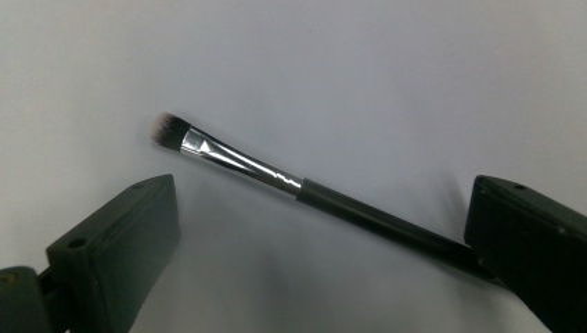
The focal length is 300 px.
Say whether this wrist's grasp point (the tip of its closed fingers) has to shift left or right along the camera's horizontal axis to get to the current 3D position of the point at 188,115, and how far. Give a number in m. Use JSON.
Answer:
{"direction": "left", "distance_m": 0.044}

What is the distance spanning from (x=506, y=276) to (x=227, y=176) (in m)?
0.08

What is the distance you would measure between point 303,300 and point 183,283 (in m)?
0.04

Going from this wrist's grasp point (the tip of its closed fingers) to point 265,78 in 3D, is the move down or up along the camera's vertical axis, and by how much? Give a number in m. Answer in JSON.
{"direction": "up", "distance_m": 0.037}

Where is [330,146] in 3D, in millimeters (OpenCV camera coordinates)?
(12, -7, 100)

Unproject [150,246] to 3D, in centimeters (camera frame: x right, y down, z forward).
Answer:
(-3.2, 1.8, 6.6)

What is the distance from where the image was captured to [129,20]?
0.347 feet

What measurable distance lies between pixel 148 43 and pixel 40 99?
0.04 meters

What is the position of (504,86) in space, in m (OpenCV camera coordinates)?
(0.074, -0.028, 0.104)

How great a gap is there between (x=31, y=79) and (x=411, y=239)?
0.450 feet

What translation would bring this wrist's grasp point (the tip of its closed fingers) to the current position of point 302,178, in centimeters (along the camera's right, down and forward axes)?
(-0.6, -0.3, -1.4)

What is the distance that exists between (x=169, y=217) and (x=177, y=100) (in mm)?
44

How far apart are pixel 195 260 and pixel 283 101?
0.192 feet

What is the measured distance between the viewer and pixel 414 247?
9.5 cm

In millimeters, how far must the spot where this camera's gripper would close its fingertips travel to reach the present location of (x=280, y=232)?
25

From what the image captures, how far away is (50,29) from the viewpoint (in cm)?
10.5

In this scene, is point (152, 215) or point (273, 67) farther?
point (273, 67)

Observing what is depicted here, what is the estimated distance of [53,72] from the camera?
102 mm

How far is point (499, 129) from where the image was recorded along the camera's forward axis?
10.2 centimetres

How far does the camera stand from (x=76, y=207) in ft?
0.32

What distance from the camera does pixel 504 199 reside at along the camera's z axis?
2.76 inches

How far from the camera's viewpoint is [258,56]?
105 mm

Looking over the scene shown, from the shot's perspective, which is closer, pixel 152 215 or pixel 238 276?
pixel 152 215

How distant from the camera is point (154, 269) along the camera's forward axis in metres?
0.07
